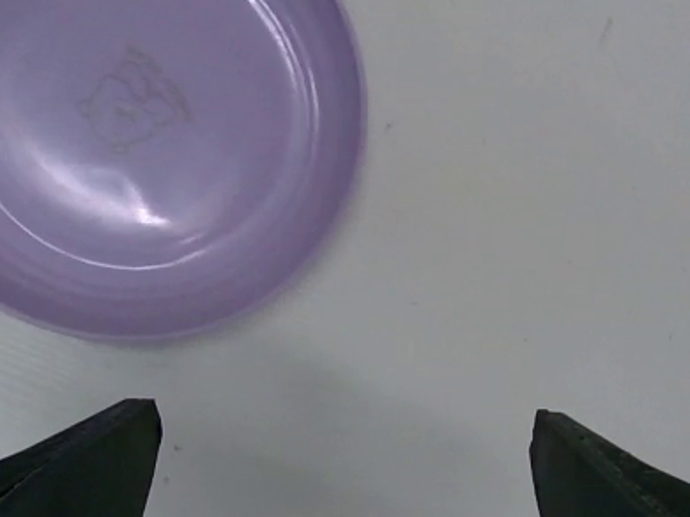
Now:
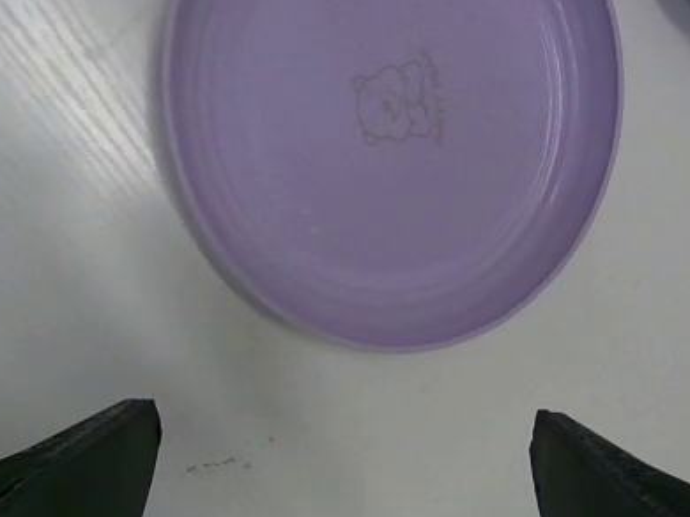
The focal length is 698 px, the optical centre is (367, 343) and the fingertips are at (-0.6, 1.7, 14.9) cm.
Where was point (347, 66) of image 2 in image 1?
[64, 97]
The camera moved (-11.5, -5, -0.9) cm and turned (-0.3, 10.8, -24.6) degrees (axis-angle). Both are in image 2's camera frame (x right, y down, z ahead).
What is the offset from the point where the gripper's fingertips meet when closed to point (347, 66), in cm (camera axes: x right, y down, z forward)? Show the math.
Match in image 1: (64, 97)
Lens distortion: small
With the camera's turn undone = (64, 97) rotated by (0.3, -10.8, 24.6) degrees = (45, -72)
Shift in x = 45 - 347 = -302 px
Pixels from centre = 45 - 367 = -322 px
Depth = (focal length * move right - pixels from centre * move ahead) / shift = (698 * (-11.5) - (-322) * (-0.9)) / (-302) = (-8027 - 289.8) / (-302) = -8316.8 / (-302) = 27.5 cm
Right of the camera = (x - centre x) * depth / focal length = (347 - 367) * 27.5 / 698 = -0.8 cm
Down from the camera = (y - centre y) * depth / focal length = (66 - 343) * 27.5 / 698 = -10.9 cm
Offset = (right, down, depth) - fingertips = (-0.8, -10.9, 27.5) - (-0.6, 1.7, 14.9) = (-0.2, -12.6, 12.6) cm
Between the fingers? no
